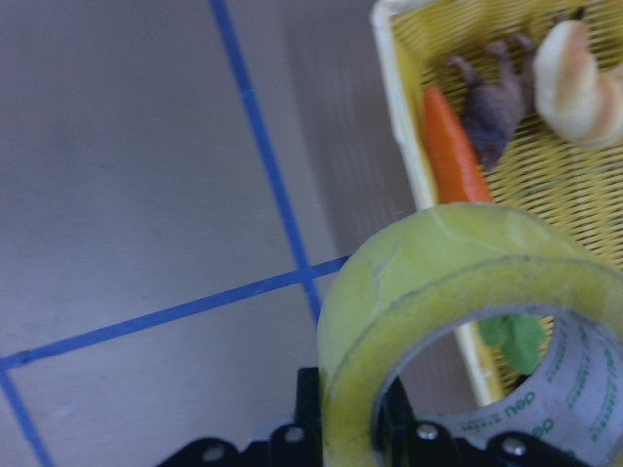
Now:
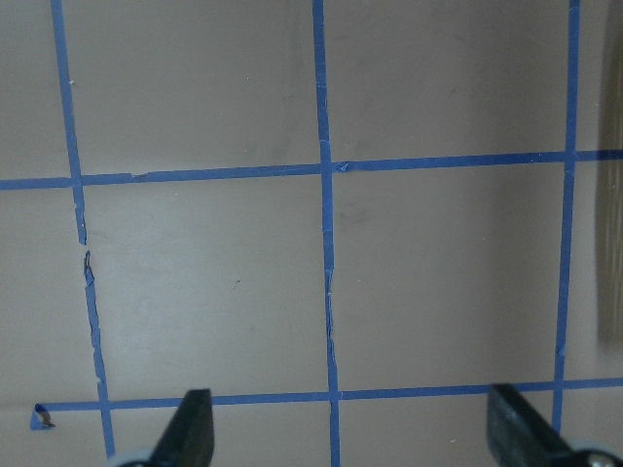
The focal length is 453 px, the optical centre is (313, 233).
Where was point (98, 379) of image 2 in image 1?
out of view
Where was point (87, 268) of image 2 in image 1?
out of view
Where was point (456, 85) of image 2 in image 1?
[129, 224]
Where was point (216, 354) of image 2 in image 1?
out of view
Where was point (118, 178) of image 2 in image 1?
out of view
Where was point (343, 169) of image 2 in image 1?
[20, 360]
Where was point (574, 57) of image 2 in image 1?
[274, 154]
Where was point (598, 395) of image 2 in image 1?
out of view
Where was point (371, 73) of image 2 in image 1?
[9, 237]
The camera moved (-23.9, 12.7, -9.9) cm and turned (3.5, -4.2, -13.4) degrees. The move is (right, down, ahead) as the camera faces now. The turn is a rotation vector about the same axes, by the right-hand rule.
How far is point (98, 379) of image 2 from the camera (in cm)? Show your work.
Same point in image 1: out of view, so can't triangulate
Depth ~ 48.0 cm
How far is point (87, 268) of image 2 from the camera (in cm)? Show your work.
Same point in image 1: out of view, so can't triangulate
Depth ~ 45.8 cm
